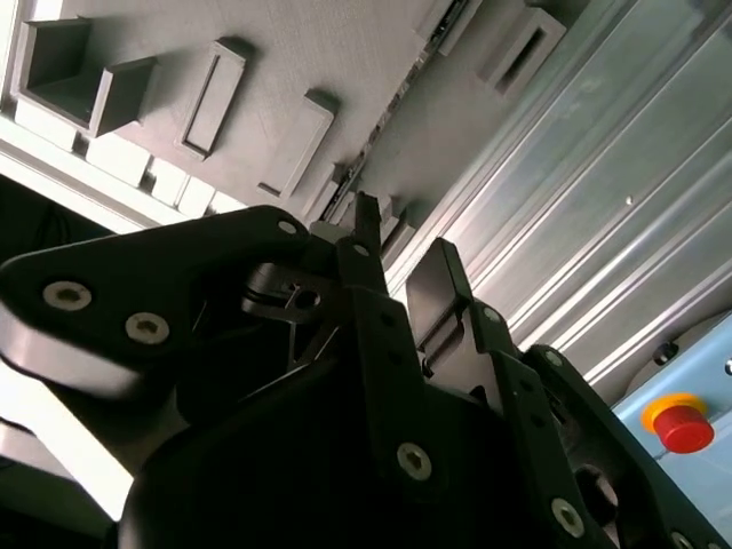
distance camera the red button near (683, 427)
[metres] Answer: 0.263
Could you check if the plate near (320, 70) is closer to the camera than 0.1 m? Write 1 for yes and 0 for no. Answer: 0
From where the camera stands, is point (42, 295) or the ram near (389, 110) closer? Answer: point (42, 295)
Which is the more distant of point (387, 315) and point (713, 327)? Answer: point (713, 327)
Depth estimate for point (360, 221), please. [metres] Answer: 0.139
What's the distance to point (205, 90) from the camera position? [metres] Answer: 0.218
